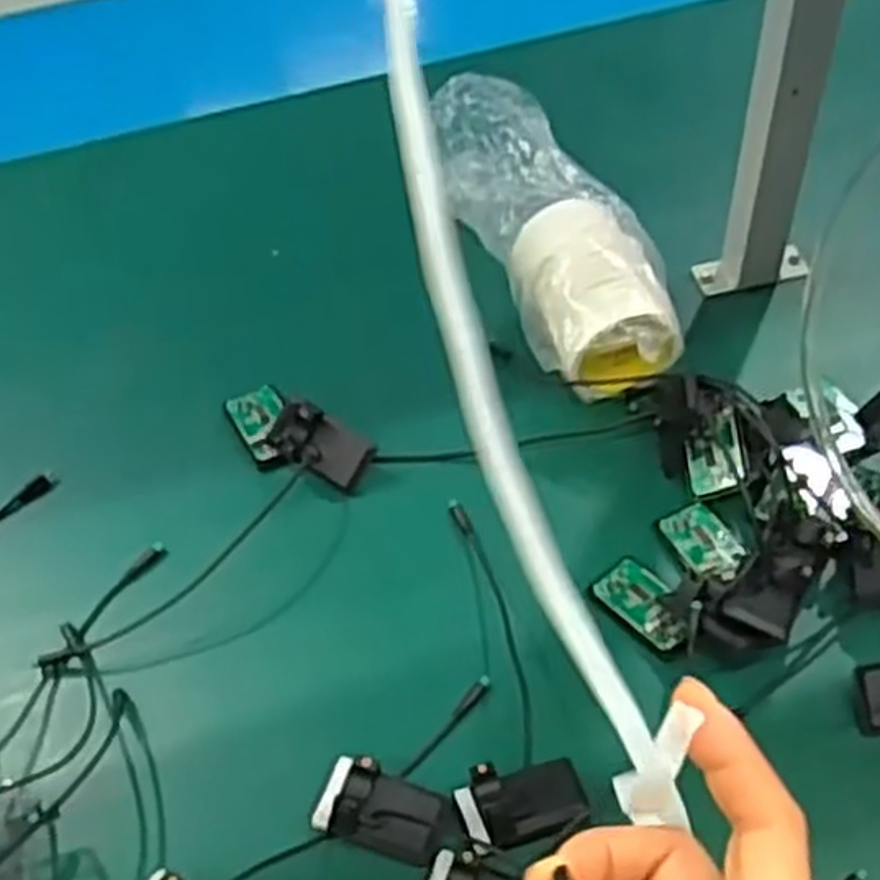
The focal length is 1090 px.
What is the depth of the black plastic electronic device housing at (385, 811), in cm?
69.2
